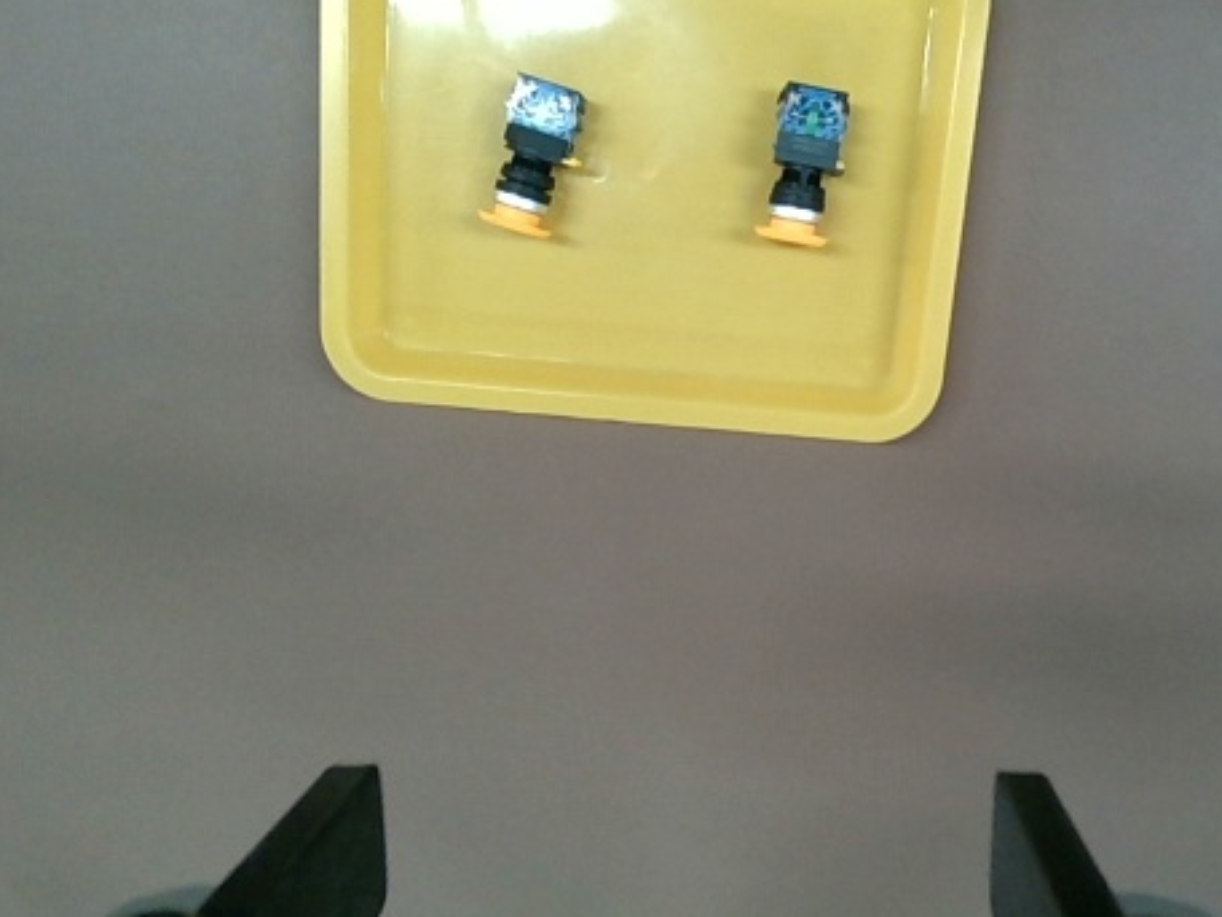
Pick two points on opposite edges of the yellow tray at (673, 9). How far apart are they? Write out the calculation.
Real size: about 33.3 cm
Opposite edges: (323, 130), (964, 188)
Size in pixels = sqrt((964 - 323)^2 + (188 - 130)^2) = 644 px
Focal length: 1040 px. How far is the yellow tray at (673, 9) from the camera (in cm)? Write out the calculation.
Distance = focal length * real size / size in pixels = 1040 * 33.3 / 644 = 53.8 cm
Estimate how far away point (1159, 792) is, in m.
0.64
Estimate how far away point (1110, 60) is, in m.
0.55
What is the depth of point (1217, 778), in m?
0.64
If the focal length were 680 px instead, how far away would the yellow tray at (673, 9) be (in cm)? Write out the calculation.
Distance = focal length * real size / size in pixels = 680 * 33.3 / 644 = 35.2 cm
